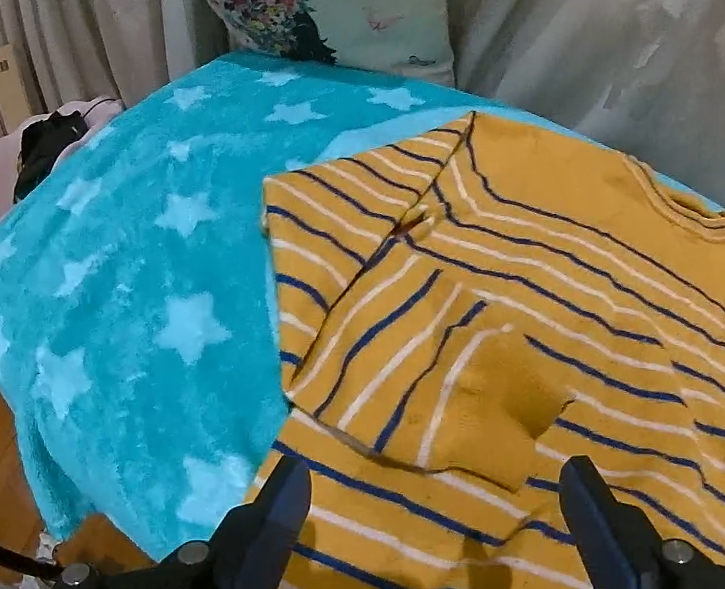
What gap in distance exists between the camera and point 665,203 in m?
0.34

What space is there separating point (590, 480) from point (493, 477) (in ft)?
0.40

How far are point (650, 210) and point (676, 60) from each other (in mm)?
195

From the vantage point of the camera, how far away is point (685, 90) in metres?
0.35

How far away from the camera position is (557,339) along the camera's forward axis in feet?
0.83

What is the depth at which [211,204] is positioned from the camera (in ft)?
1.15

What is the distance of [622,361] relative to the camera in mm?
243

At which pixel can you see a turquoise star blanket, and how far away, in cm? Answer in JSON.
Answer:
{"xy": [137, 294], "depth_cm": 29.4}

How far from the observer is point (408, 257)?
0.29 m

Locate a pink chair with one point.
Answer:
(6,163)

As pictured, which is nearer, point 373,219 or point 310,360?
point 310,360

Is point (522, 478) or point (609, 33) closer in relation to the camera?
point (522, 478)

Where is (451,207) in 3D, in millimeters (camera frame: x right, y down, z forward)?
(65, -66, 323)

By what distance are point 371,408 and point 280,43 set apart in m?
0.49

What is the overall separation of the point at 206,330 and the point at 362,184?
15.2 centimetres

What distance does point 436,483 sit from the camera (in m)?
0.20

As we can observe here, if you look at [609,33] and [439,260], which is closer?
[439,260]

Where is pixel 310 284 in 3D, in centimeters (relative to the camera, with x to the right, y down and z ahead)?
(-3.1, -0.6, 26.0)

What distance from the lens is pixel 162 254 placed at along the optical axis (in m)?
0.32
